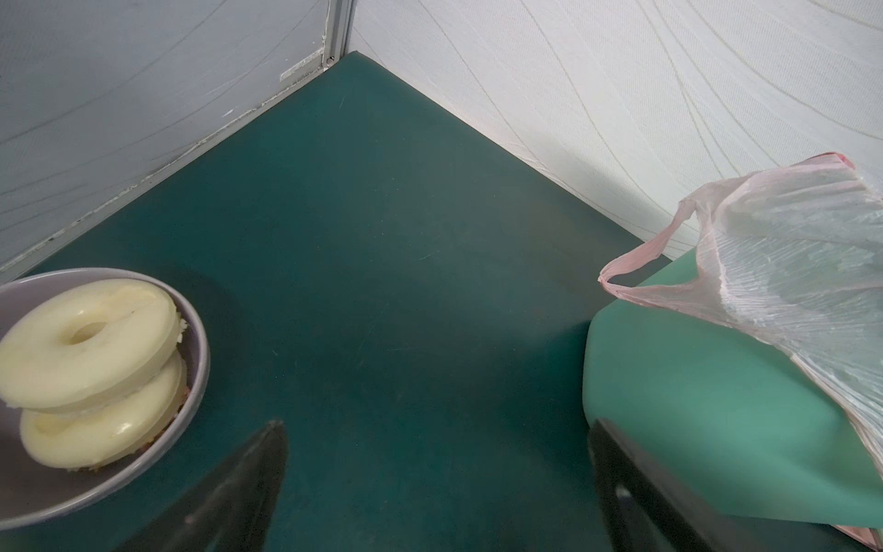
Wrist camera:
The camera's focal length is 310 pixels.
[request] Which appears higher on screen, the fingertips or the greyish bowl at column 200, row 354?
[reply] The greyish bowl at column 200, row 354 is higher in the image.
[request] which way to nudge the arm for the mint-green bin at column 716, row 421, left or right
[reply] The mint-green bin at column 716, row 421? right.
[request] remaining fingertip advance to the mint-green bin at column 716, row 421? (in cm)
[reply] The mint-green bin at column 716, row 421 is 9.4 cm ahead.
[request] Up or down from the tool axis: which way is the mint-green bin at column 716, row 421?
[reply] It's down in the gripper's frame.
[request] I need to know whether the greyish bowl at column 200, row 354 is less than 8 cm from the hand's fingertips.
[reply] no
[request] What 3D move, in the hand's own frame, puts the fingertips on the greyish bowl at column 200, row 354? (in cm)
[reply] Go 14.7 cm left, 4.5 cm down and 8.6 cm forward.
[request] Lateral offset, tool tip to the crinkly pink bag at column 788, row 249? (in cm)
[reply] Just about 22.4 cm right.
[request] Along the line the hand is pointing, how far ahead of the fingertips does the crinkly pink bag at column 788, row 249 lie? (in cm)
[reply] Around 11.7 cm to go.
